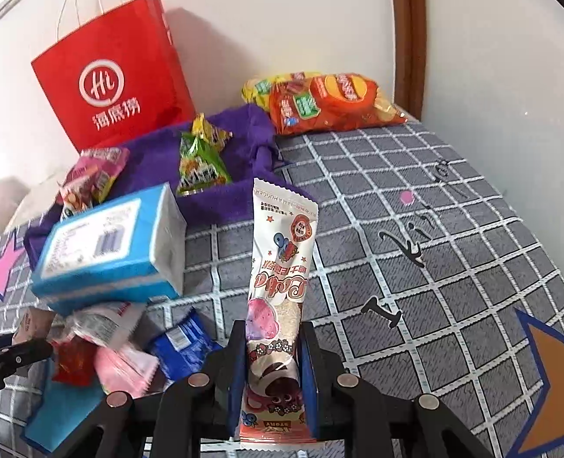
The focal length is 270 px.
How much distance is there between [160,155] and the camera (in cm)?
38.4

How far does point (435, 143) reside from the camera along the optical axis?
33.6 centimetres

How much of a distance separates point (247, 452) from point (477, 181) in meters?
0.37

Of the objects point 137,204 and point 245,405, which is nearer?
point 245,405

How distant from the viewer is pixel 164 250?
0.19 meters

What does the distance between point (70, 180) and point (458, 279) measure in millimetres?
484

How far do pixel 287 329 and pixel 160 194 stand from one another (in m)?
0.17

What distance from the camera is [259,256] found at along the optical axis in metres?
0.11

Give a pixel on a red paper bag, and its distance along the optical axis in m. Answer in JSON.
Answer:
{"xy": [115, 83], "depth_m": 0.320}

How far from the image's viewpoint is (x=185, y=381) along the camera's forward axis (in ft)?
0.23

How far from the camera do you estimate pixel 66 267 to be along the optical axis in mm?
172

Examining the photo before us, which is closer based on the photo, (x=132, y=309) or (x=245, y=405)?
(x=245, y=405)

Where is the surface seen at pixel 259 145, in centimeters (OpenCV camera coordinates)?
(-2.4, -9.4, 29.0)

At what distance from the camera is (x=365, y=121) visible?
1.182 feet

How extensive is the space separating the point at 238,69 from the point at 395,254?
46.5cm

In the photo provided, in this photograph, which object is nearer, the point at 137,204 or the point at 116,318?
the point at 116,318

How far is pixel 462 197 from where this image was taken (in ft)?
0.83

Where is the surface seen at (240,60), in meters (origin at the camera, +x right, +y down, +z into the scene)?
(-0.078, -0.338, 0.454)
